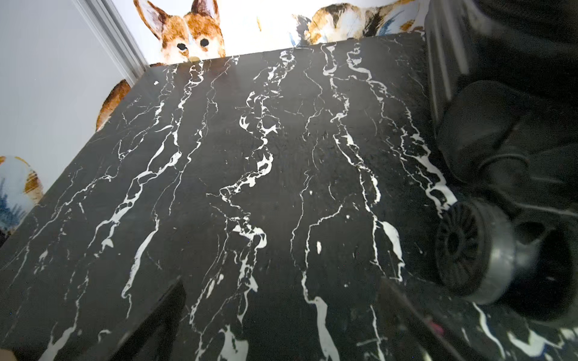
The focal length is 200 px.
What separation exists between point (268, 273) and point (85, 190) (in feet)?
0.720

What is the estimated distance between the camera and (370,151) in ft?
0.653

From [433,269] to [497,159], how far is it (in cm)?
7.3

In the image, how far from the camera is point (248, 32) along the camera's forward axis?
395mm

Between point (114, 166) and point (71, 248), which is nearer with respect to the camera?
point (71, 248)

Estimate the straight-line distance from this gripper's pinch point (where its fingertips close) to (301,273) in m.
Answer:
0.049

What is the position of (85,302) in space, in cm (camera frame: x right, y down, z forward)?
(-14.3, 8.6, 14.6)

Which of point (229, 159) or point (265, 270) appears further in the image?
point (229, 159)

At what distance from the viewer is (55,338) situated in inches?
5.27

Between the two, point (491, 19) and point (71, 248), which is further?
point (71, 248)

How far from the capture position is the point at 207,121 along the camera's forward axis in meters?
0.264

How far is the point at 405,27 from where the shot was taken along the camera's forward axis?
0.383 m

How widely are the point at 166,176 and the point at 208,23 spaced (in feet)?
1.069

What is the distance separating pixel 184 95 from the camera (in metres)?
0.315

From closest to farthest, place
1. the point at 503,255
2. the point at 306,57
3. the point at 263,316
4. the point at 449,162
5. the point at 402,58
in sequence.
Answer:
1. the point at 503,255
2. the point at 263,316
3. the point at 449,162
4. the point at 402,58
5. the point at 306,57

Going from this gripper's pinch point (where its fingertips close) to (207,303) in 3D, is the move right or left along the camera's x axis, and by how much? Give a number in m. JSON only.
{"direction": "left", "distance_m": 0.052}

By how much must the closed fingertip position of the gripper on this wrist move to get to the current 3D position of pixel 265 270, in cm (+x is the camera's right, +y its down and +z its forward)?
(-1.3, 1.3, 4.9)

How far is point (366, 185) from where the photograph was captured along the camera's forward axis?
6.95 inches

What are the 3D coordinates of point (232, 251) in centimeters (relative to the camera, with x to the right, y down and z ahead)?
(-4.0, 5.4, 15.6)

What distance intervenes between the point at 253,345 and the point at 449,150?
0.589 ft

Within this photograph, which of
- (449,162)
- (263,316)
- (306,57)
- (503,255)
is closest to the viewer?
(503,255)

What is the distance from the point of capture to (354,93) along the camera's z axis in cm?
26.2

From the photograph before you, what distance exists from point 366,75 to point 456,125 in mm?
177

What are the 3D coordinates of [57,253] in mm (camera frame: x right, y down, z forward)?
(-194, 62, 173)

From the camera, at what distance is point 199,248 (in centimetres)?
16.1

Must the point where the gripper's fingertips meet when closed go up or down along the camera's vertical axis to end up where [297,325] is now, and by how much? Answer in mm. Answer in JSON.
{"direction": "down", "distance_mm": 35}
